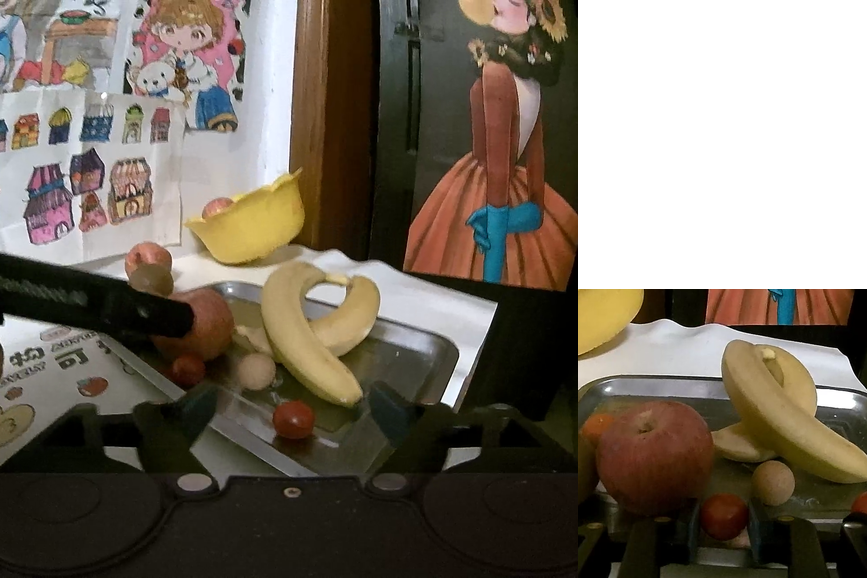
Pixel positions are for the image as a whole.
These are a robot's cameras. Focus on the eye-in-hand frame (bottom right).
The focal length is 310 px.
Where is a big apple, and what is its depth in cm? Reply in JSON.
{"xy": [654, 456], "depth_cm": 14.9}
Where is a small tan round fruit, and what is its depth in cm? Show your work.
Position in the image: (772, 482)
Edges: (768, 461), (780, 505)
Apparent span = √((780 - 768)² + (505 - 461)²) = 46 px
Real span ≈ 2.8 cm
Depth = focal length × real span / apparent span = 310 × 2.8 / 46 = 18.9 cm
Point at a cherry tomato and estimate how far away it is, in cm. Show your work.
Position in the image: (724, 515)
Edges: (724, 493), (724, 541)
Apparent span = 541 - 493 = 48 px
Real span ≈ 2.4 cm
Depth = focal length × real span / apparent span = 310 × 2.4 / 48 = 15.5 cm
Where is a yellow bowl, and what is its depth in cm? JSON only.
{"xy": [587, 308], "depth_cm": 30.2}
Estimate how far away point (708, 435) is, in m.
0.171
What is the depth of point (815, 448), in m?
0.185
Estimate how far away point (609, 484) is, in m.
0.154
